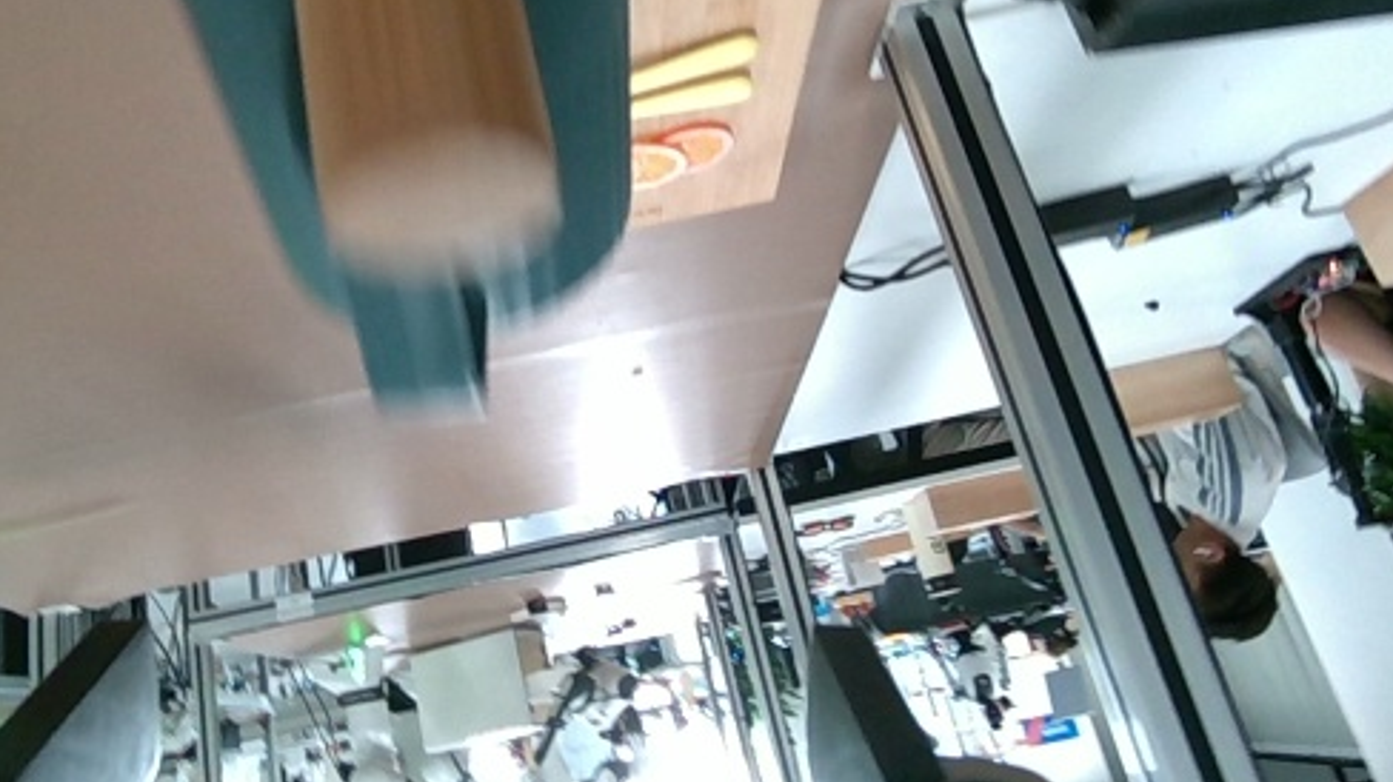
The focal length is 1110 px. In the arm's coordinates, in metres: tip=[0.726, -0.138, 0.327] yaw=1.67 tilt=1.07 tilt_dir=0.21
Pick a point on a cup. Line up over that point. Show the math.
Cup: pixel (572, 4)
Spot straight below the gripper: (429, 398)
Error right in the image ≈ 0.034 m
Error up in the image ≈ 0.040 m
Image right, in the arm's axes = (cos(yaw), sin(yaw)) = (cos(1.67), sin(1.67)) = (-0.099, 0.995)
Image up, in the arm's axes = (-sin(yaw), cos(yaw)) = (-0.995, -0.099)
Move = error right · image right + error up · image up = 0.034 · (-0.099, 0.995) + 0.040 · (-0.995, -0.099) = (-0.043, 0.030) m
Target = tip + move = (0.726, -0.138) + (-0.043, 0.030) = (0.683, -0.108) m
Length of the move = √((-0.043)² + 0.030²) = 0.052 m
Lined up to begin with (within 0.02 m)? 0.052 ≥ 0.02, so no
